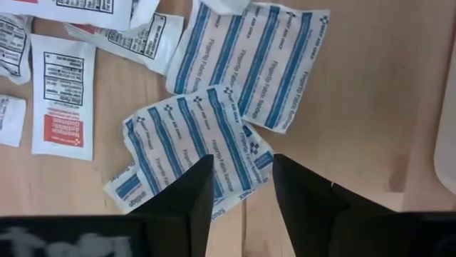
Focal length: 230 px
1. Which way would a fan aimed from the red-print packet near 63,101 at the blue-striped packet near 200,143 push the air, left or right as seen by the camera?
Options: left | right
right
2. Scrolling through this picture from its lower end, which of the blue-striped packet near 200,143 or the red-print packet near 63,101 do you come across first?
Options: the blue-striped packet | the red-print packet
the blue-striped packet
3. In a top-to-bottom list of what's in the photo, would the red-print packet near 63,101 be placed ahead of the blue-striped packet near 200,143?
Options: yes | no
yes
